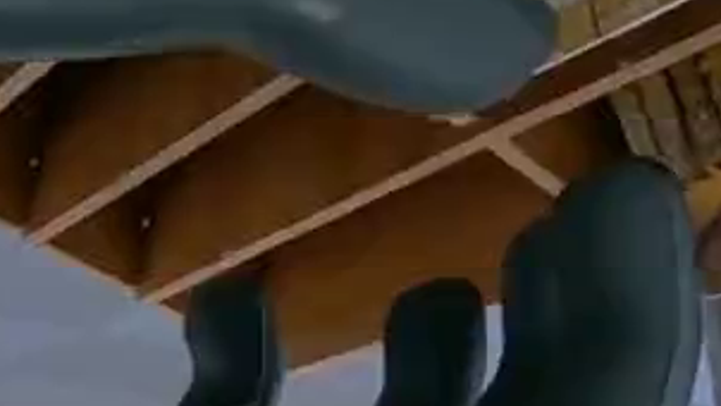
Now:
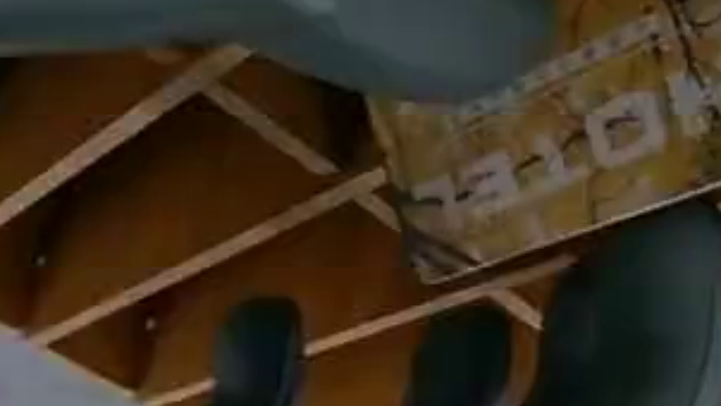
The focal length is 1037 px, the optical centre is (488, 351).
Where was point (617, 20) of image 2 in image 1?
out of view
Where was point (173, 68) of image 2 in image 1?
out of view
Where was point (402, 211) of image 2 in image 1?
hidden
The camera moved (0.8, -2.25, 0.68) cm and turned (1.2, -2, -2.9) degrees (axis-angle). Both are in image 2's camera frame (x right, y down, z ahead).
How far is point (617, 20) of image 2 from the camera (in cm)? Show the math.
In image 1: out of view, so can't triangulate
Estimated depth ~ 13.1 cm
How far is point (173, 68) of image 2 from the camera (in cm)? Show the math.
In image 1: out of view, so can't triangulate
Estimated depth ~ 15.0 cm
